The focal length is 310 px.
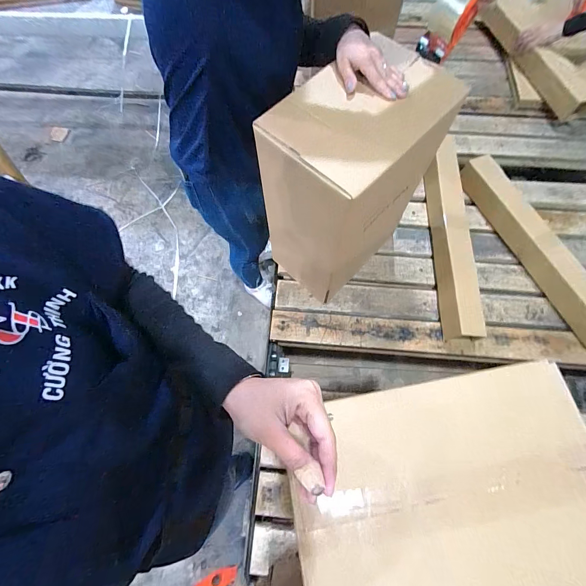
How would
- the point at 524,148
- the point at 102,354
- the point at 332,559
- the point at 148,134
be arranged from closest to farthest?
the point at 102,354 < the point at 332,559 < the point at 524,148 < the point at 148,134

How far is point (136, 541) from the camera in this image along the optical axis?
28.6 cm

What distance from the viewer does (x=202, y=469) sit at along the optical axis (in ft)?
1.391

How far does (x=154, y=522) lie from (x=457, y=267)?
921 millimetres

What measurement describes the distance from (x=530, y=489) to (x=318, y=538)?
21.7 centimetres

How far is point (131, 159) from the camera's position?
6.172ft

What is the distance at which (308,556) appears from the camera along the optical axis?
0.979 feet

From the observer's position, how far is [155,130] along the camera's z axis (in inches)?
78.40

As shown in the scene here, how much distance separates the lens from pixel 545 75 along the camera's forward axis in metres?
1.110

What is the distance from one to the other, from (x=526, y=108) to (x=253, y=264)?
1.159 metres

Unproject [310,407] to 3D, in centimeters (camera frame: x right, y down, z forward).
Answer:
(1.4, 9.2, 25.0)

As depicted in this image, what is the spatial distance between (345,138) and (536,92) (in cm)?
113.8

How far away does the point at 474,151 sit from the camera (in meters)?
1.106

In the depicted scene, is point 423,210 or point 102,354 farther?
point 423,210

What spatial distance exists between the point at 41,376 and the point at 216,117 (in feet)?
1.888

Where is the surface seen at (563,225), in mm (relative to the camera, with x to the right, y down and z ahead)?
(846, -211, 976)

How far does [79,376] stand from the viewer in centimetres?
21.3

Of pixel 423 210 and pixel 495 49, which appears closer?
pixel 423 210

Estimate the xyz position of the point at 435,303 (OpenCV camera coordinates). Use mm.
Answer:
(407, 30, 892)

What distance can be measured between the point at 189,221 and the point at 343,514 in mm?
1641

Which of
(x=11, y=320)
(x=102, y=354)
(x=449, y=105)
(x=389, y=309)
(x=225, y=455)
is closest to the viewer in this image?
(x=11, y=320)

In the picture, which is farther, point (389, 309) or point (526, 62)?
point (526, 62)

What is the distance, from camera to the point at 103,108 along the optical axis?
194.7cm
